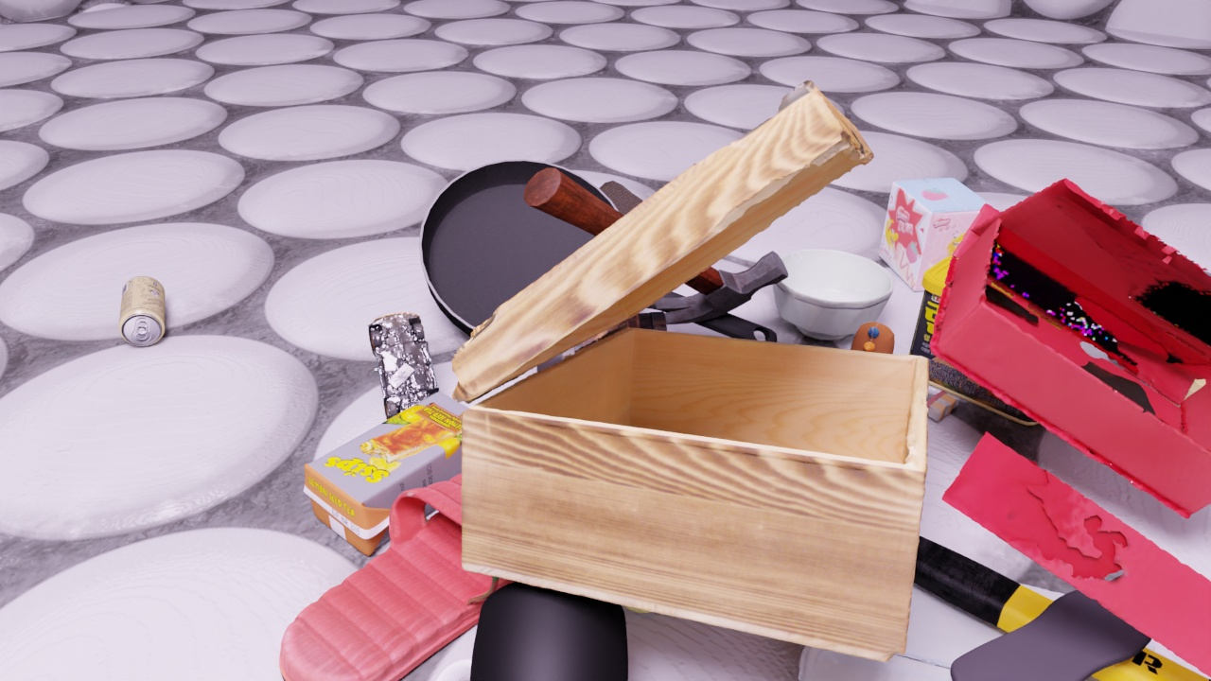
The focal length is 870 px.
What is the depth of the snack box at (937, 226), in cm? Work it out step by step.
Edges: (953, 178), (887, 265)
True span ≈ 12.0 cm
Span in the image = √((953 − 887)² + (265 − 178)²) = 109 px
Depth = focal length × true span / span in the image = 870 × 12.0 / 109 = 95.8 cm
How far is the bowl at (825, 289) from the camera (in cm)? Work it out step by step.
Edges: (773, 290), (892, 290)
True span ≈ 11.8 cm
Span in the image = 892 − 773 = 119 px
Depth = focal length × true span / span in the image = 870 × 11.8 / 119 = 86.3 cm
